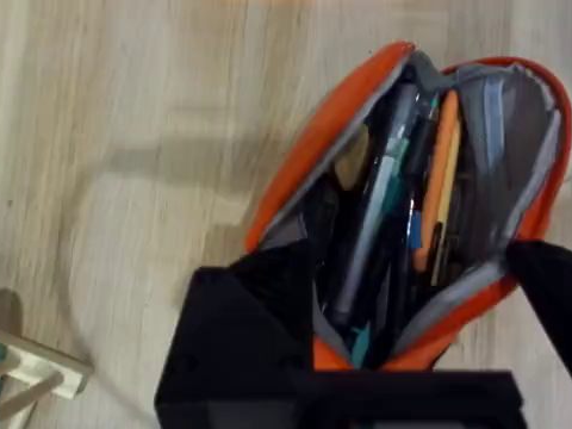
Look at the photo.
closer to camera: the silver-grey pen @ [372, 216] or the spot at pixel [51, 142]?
silver-grey pen @ [372, 216]

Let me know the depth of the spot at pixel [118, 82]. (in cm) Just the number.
28

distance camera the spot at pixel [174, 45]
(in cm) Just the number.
29

